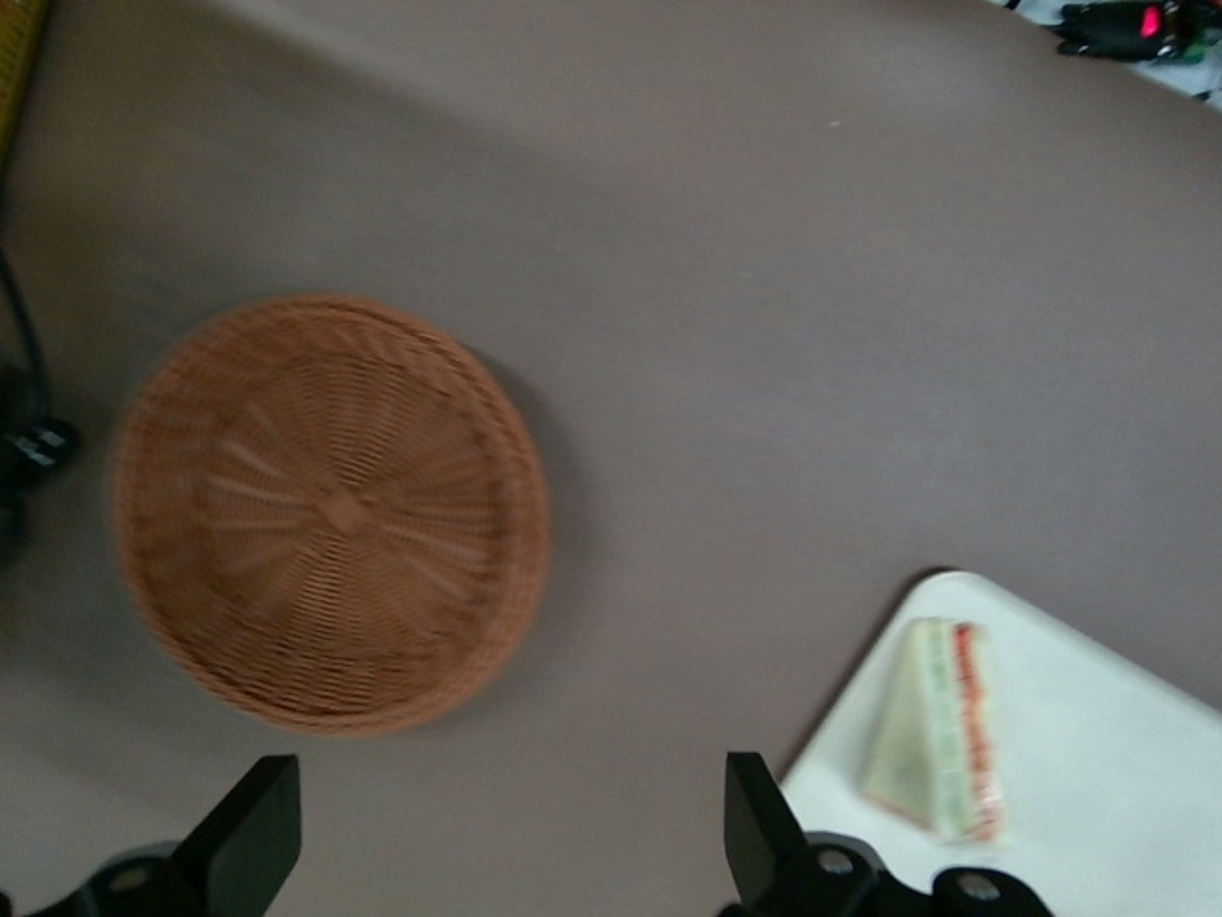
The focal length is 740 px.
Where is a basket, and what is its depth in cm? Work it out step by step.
Position in the image: (344, 516)
Edges: (331, 297), (331, 732)
Apparent span = 732 - 297 = 435 px
Physical span: about 28.8 cm
Depth = focal length * physical span / apparent span = 740 * 28.8 / 435 = 49.0 cm
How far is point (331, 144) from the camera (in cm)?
50.0
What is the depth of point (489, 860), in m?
0.564
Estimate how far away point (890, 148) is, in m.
0.482
